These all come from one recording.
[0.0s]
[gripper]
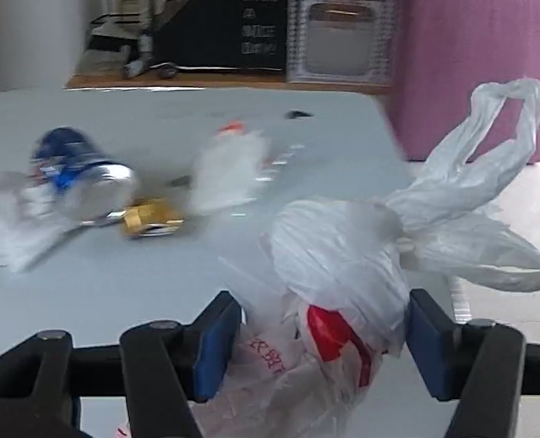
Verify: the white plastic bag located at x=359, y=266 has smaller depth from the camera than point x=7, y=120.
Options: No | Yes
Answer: Yes
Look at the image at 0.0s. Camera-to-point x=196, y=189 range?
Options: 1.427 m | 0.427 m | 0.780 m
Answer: 0.427 m
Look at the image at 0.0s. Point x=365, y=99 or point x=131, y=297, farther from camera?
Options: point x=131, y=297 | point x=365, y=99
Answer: point x=365, y=99
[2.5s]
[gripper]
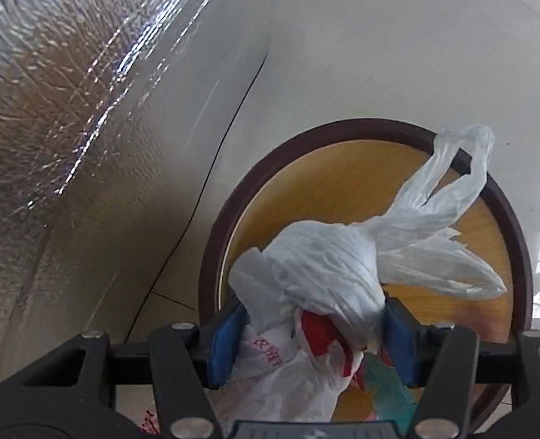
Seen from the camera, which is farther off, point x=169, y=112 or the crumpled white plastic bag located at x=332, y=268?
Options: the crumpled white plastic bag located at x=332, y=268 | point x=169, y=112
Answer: point x=169, y=112
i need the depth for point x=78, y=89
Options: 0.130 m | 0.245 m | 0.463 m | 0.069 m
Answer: 0.130 m
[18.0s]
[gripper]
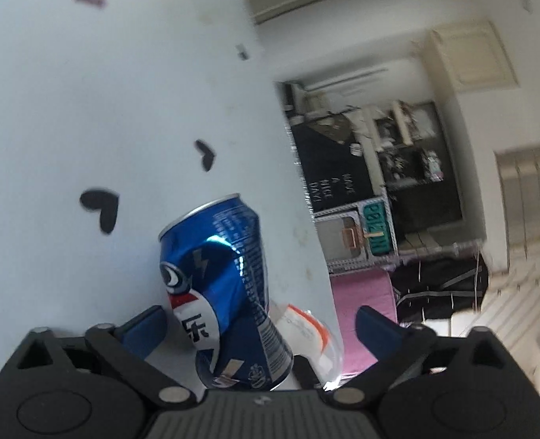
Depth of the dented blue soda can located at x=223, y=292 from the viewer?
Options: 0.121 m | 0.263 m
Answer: 0.121 m
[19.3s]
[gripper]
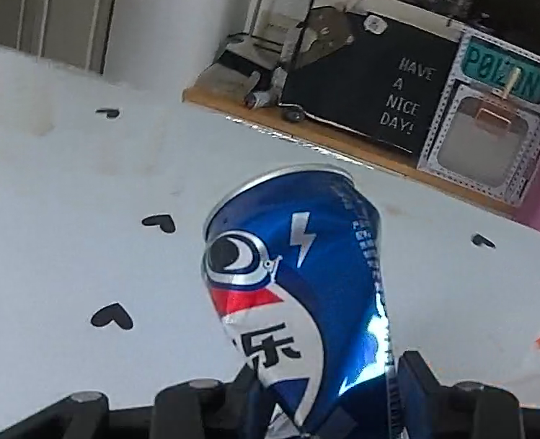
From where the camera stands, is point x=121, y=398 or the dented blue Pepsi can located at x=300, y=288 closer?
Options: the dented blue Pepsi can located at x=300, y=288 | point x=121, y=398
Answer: the dented blue Pepsi can located at x=300, y=288
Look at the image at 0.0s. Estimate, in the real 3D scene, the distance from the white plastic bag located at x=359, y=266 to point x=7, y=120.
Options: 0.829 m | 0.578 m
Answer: 0.578 m
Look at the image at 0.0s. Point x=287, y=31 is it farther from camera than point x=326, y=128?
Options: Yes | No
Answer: Yes
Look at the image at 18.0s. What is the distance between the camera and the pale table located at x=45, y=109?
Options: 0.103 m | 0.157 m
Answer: 0.103 m
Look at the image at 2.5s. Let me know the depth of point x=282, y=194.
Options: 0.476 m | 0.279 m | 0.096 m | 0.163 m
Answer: 0.279 m
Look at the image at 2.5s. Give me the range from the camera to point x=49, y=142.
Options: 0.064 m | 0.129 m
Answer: 0.129 m
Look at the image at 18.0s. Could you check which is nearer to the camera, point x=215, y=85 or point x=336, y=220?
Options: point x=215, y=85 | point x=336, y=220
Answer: point x=215, y=85
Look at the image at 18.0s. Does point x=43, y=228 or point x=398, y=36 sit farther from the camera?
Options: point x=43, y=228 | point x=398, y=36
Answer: point x=398, y=36
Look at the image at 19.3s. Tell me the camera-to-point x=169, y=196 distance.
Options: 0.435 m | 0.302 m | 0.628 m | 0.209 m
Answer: 0.435 m
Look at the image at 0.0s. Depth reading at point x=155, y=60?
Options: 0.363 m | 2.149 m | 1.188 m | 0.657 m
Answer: 2.149 m
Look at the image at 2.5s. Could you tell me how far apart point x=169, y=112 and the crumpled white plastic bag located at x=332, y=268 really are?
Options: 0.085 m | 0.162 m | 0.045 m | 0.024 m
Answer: 0.162 m
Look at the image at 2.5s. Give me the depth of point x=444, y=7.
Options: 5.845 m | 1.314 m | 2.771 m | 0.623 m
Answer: 0.623 m
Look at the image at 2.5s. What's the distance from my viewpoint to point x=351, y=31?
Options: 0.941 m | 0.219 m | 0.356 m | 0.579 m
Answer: 0.579 m
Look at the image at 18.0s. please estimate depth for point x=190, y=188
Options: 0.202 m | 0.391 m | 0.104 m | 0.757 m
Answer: 0.202 m
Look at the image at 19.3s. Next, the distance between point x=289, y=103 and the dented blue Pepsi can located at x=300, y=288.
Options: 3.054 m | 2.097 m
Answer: 2.097 m
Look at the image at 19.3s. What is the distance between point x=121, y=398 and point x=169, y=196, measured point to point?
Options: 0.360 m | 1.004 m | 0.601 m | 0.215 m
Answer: 0.215 m
